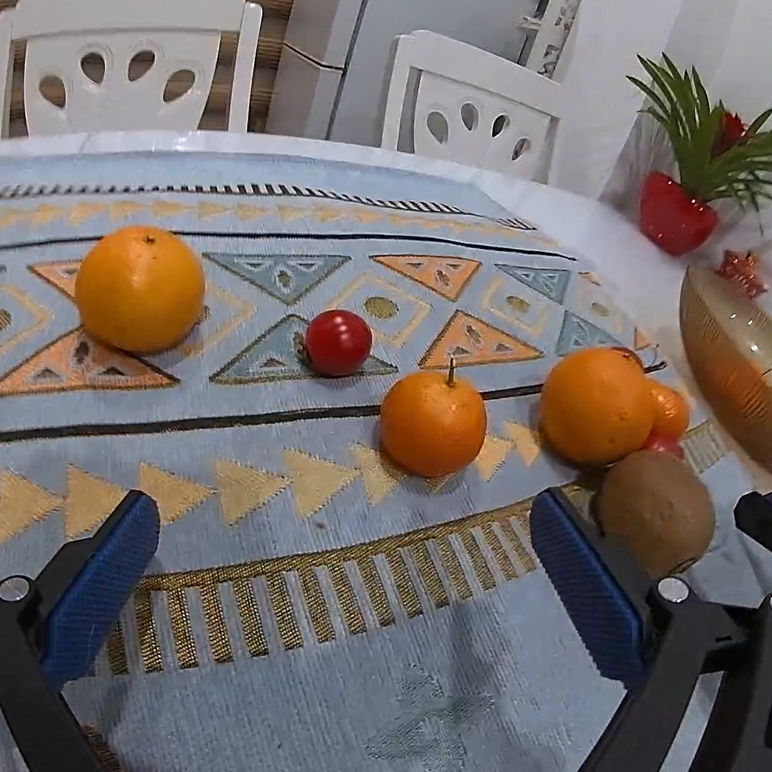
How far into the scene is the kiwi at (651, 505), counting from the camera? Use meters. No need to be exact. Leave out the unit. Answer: 0.14
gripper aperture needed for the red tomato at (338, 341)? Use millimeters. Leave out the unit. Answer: 29
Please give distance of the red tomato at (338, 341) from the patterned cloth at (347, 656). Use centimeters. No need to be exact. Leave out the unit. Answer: 12
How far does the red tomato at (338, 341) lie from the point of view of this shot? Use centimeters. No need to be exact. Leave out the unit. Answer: 19
